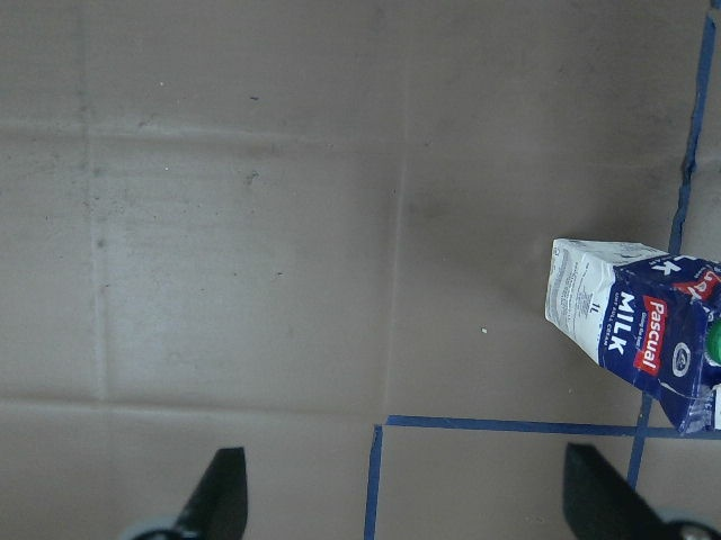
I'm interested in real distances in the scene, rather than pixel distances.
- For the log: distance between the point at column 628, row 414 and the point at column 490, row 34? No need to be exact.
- 0.35m
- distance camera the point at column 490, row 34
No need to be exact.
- 0.40m
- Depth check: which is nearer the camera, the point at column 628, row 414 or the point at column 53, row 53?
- the point at column 53, row 53
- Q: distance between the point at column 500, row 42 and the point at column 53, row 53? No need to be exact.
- 0.34m
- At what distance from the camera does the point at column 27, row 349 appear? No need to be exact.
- 0.45m
